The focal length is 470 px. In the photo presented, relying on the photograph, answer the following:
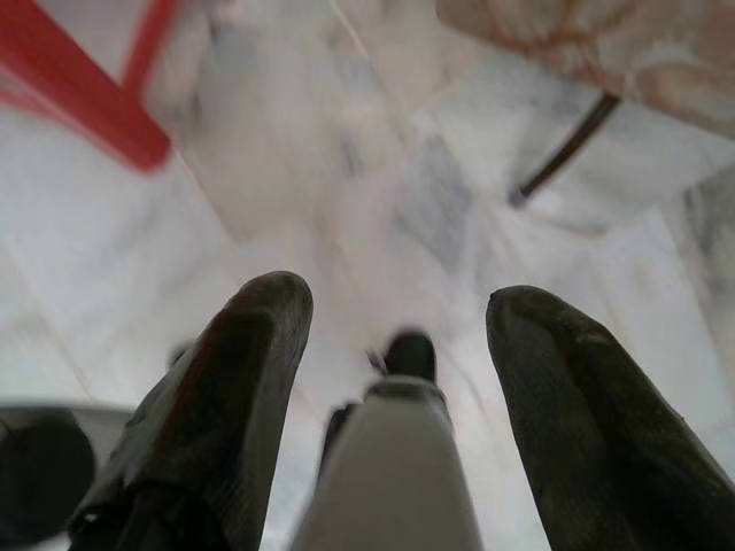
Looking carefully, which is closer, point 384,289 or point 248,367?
point 248,367

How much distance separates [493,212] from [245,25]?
0.459 metres

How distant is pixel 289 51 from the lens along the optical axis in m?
0.674

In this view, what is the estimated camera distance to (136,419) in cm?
6.0

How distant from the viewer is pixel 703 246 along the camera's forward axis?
0.653 meters

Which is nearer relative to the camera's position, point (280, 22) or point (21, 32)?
point (21, 32)

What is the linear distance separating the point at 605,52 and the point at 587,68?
2.6 centimetres

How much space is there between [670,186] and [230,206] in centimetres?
63.5

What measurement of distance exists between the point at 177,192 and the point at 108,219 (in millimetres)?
108

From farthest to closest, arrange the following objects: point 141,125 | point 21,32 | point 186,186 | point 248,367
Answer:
point 186,186 → point 141,125 → point 21,32 → point 248,367

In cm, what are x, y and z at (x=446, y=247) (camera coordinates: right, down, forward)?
(11.4, -3.7, 65.4)

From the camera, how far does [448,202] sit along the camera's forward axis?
0.657 m

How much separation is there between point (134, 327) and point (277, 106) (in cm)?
38.0

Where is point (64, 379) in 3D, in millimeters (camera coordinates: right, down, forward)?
(-431, 151, 655)

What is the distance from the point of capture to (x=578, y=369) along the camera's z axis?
0.219 feet

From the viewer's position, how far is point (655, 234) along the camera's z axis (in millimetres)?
654

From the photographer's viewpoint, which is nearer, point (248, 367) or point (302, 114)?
point (248, 367)

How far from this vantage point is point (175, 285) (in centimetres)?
65.6

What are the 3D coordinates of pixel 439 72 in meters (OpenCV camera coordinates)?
(0.106, -0.293, 0.666)

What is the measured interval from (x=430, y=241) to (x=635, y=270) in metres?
0.297

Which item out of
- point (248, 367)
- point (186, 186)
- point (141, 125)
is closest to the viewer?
point (248, 367)

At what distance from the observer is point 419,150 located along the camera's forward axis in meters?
0.661

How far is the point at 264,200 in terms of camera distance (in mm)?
660
